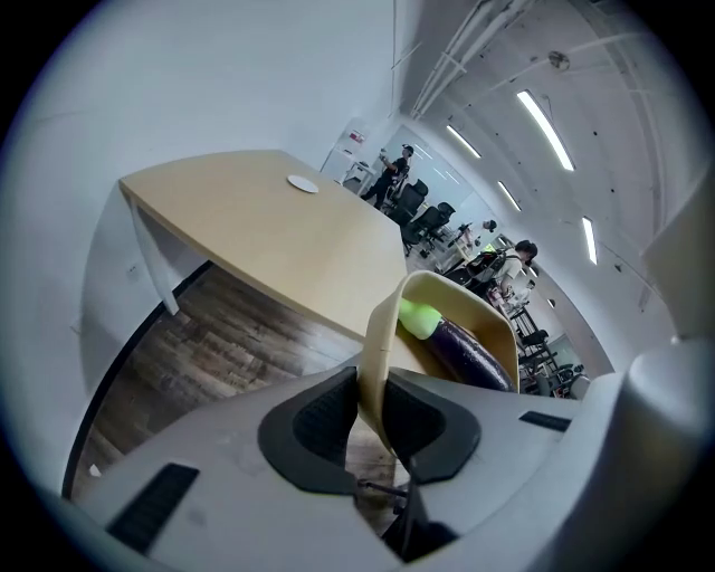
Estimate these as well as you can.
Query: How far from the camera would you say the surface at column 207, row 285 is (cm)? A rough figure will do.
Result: 82 cm
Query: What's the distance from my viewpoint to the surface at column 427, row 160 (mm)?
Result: 4054 mm
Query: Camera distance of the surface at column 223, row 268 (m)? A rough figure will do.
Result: 0.28 m
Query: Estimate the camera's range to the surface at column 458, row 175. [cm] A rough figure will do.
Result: 417 cm
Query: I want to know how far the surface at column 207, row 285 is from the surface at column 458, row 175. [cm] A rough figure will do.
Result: 612 cm
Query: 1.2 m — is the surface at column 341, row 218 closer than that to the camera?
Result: yes
